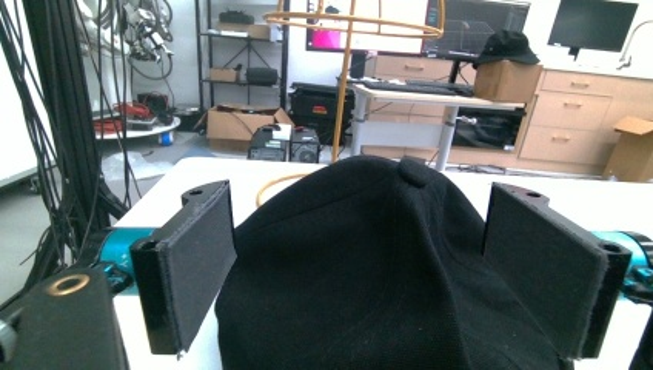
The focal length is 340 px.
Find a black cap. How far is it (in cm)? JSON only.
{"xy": [507, 43], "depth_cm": 150.7}
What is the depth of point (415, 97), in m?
1.46
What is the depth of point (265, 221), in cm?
17.9
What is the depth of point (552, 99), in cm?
262.0
